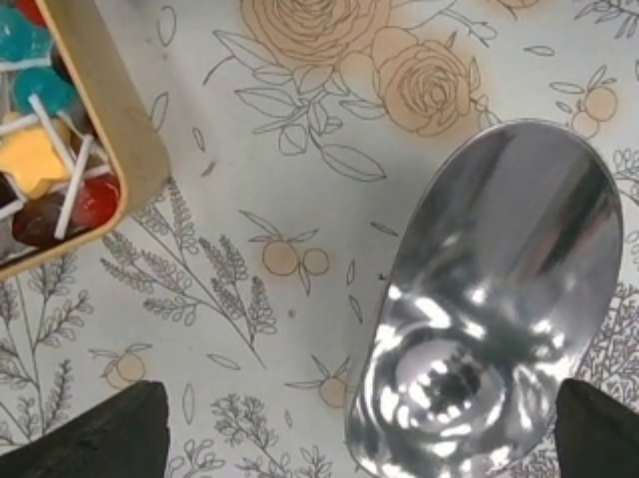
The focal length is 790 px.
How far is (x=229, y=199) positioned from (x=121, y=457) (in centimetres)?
13.0

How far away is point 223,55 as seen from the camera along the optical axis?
0.765 feet

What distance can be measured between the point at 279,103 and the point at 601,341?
126 mm

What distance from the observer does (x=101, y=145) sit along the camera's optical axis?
23.0 cm

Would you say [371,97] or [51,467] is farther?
[371,97]

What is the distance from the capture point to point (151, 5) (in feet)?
0.758

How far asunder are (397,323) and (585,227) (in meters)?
0.050

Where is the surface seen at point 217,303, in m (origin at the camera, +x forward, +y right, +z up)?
(0.248, -0.032, -0.020)

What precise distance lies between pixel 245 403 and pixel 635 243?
0.440ft

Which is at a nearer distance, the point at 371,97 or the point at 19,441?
the point at 371,97

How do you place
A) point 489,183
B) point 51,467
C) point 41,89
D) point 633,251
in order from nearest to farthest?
point 51,467 → point 489,183 → point 41,89 → point 633,251

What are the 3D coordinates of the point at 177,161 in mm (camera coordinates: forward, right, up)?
(240, -42, 23)

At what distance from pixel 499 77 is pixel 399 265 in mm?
82

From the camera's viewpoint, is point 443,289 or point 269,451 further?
point 269,451

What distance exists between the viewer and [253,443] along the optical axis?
0.257 metres

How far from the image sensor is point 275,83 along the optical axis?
234mm

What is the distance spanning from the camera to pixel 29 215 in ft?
0.751

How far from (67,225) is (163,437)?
105 mm

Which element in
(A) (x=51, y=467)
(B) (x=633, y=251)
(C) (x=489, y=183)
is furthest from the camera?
(B) (x=633, y=251)

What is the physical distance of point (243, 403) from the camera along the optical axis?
25.4cm

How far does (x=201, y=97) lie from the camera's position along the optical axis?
236 mm

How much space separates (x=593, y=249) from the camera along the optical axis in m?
0.183

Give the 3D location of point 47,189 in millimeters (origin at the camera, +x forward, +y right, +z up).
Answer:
(231, -77, 14)
